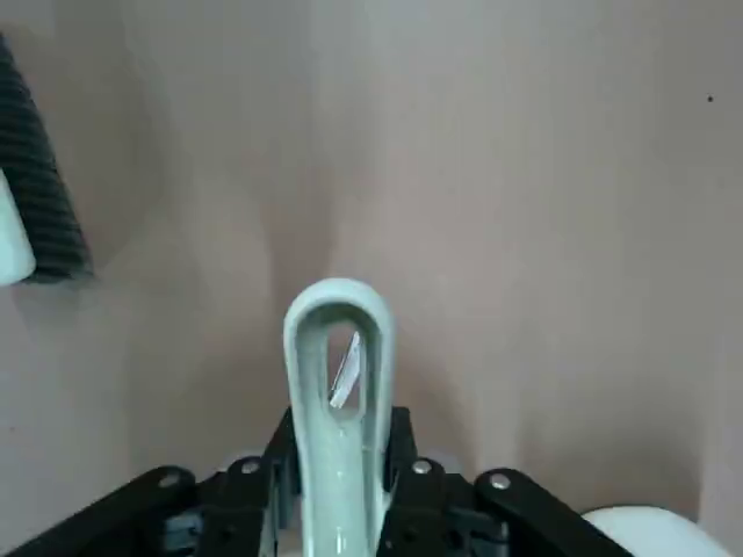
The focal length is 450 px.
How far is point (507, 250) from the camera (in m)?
0.285
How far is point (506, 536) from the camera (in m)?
0.094
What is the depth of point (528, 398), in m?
0.307
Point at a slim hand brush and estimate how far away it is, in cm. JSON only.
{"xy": [37, 188], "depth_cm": 24.4}
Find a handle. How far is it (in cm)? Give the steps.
Position in the image: (341, 443)
Edges: (294, 417), (389, 417)
Size in pixels = 389 − 294 = 95 px
Real size ≈ 2.8 cm
Distance from the camera = focal length × real size / size in pixels = 450 × 2.8 / 95 = 13.3 cm
